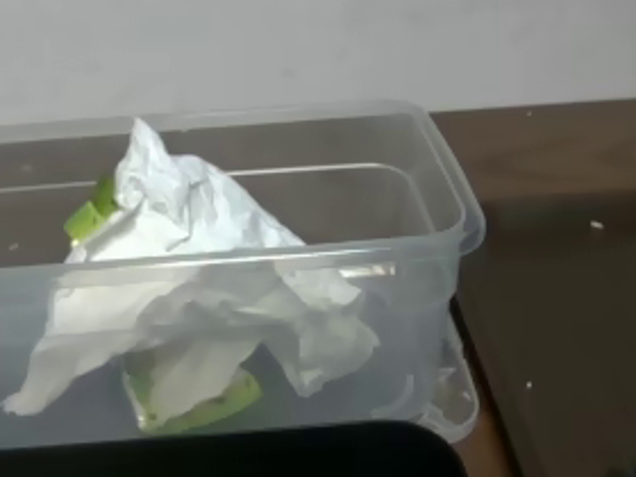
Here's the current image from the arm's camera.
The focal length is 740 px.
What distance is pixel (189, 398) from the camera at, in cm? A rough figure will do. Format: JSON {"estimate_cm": 30}
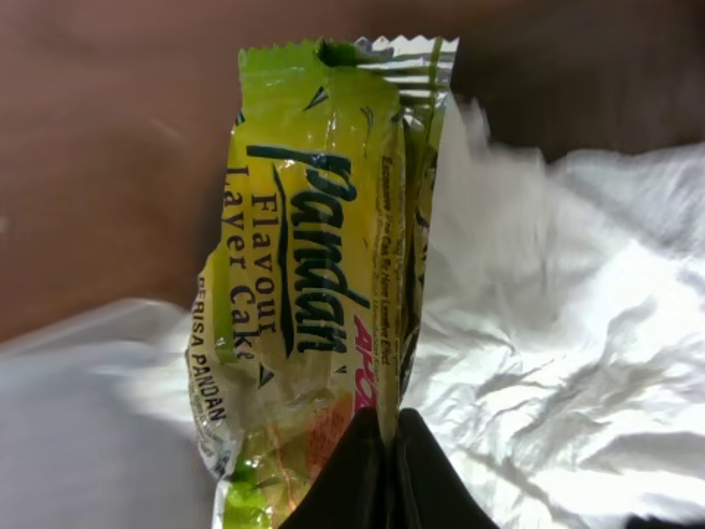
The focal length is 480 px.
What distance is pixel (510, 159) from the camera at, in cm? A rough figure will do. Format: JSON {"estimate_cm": 15}
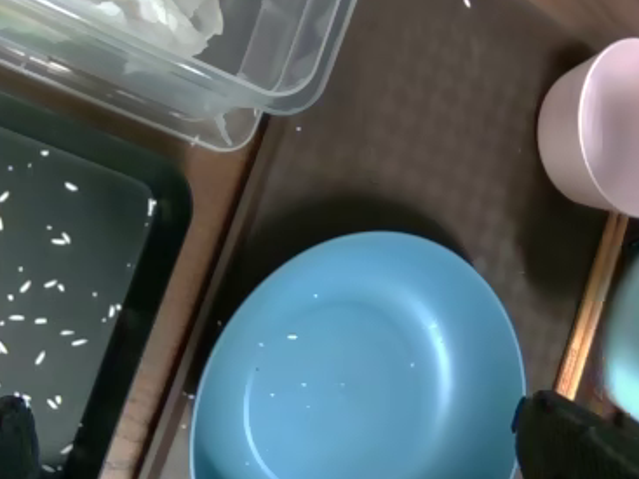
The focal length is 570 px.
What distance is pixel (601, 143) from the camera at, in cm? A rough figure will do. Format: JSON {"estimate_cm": 44}
